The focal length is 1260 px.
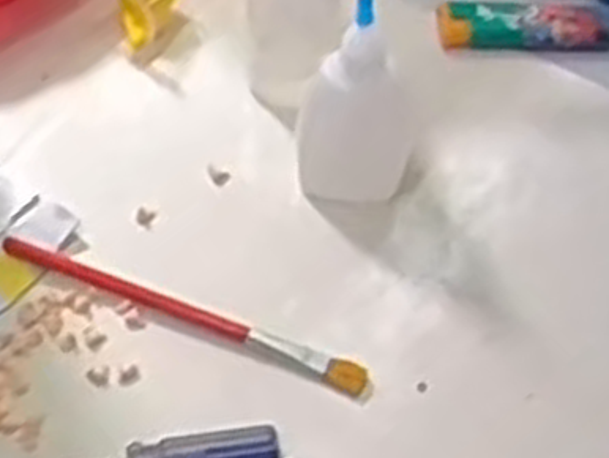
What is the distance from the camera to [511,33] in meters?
0.549

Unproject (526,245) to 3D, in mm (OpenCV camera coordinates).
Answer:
(90, 7, 509)

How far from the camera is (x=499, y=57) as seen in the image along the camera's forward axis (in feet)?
1.805

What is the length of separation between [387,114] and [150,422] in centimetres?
14.3

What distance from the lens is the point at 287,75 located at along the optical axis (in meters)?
0.520

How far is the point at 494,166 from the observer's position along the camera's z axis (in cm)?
53.3

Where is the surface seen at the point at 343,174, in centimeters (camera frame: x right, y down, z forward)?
(1.5, -2.1, 49.4)

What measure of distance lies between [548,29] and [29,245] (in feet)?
0.805

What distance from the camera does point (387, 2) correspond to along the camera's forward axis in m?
0.556

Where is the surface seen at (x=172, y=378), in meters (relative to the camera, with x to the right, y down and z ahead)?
(-0.047, 0.054, 0.452)

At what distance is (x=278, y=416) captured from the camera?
1.434ft

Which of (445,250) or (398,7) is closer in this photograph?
(445,250)

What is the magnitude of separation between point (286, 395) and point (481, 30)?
0.198 meters

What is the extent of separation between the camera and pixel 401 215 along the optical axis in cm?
50.2

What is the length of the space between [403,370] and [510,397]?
42mm

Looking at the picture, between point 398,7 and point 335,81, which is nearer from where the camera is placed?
point 335,81

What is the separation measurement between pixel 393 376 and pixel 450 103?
14.2 centimetres

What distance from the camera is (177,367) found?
1.492ft

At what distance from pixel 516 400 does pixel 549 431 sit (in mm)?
16

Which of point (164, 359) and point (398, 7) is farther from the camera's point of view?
point (398, 7)

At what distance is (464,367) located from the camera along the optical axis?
18.18 inches
